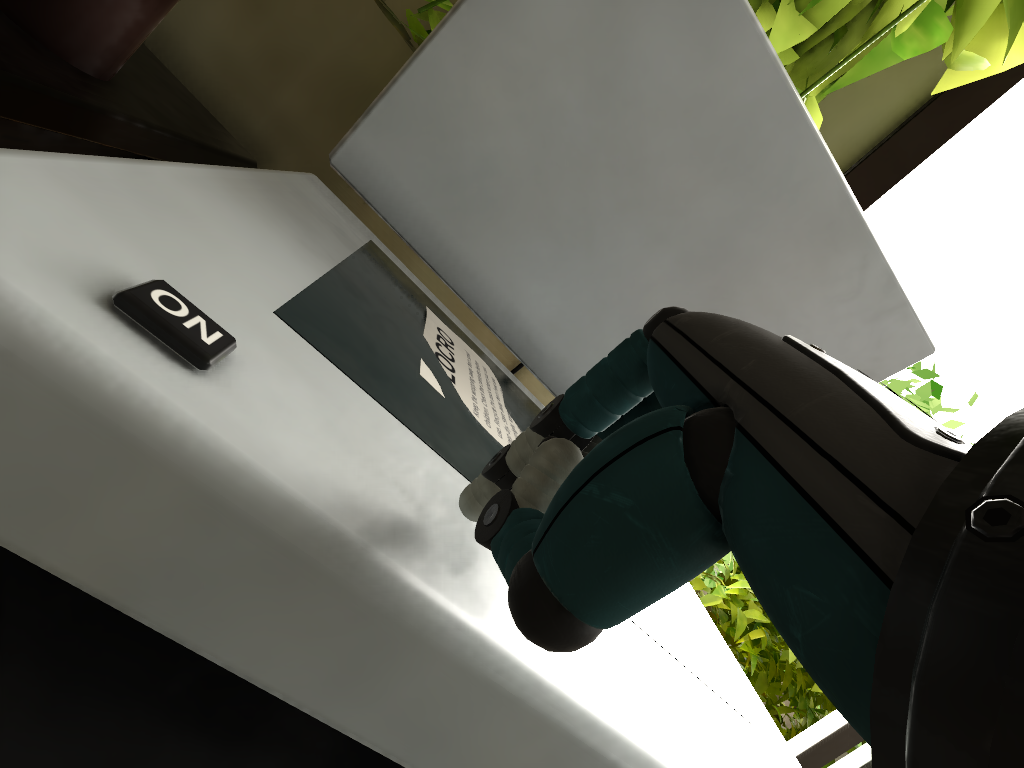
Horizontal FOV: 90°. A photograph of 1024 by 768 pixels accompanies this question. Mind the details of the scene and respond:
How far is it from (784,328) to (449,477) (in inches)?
14.07

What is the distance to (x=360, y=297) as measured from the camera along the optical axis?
0.263 metres

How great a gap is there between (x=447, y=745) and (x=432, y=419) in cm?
11.7

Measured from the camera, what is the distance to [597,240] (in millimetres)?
405

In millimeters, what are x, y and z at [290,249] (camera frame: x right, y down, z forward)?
(-100, -61, 231)

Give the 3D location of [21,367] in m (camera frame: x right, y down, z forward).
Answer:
(-0.089, -0.003, 0.093)

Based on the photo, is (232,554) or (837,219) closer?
(232,554)

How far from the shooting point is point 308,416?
0.144 metres

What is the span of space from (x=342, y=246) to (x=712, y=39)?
273mm

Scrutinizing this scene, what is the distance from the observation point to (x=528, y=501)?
0.118 m

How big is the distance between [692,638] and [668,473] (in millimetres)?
291

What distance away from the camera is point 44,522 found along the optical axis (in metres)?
0.104

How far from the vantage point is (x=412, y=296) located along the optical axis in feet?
1.205

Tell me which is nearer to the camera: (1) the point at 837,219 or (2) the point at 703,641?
(2) the point at 703,641

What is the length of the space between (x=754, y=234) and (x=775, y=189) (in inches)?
1.33

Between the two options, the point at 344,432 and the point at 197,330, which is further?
the point at 344,432

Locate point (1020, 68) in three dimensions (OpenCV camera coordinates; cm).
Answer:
(57.2, -35.5, 57.4)

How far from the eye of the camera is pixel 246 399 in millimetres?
127

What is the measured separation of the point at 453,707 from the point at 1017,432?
0.138 m

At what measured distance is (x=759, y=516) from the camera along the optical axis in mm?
62

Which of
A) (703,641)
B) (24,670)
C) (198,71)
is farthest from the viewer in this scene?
(198,71)

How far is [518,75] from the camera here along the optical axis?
350 mm

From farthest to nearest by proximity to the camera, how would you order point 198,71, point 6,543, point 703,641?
point 198,71 → point 703,641 → point 6,543
